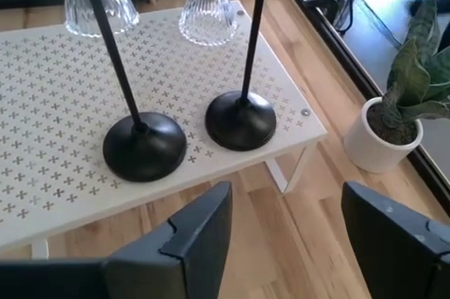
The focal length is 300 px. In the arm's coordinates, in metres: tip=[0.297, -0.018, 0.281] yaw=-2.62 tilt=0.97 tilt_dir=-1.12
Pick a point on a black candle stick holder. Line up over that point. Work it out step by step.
Black candle stick holder: pixel (240, 120)
Spot straight below the gripper: (257, 275)
Gap right in the image ≈ -0.019 m
Gap up in the image ≈ 0.127 m
Image right, in the arm's axes = (cos(yaw), sin(yaw)) = (cos(-2.62), sin(-2.62)) = (-0.867, -0.498)
Image up, in the arm's axes = (-sin(yaw), cos(yaw)) = (0.498, -0.867)
Move = gap right × image right + gap up × image up = -0.019 × (-0.867, -0.498) + 0.127 × (0.498, -0.867) = (0.080, -0.101) m
Goal = tip + move = (0.297, -0.018) + (0.080, -0.101) = (0.377, -0.119) m
Length of the move = √(0.080² + (-0.101)²) = 0.129 m
Lined up already (within 0.02 m)? 0.129 ≥ 0.02, so no
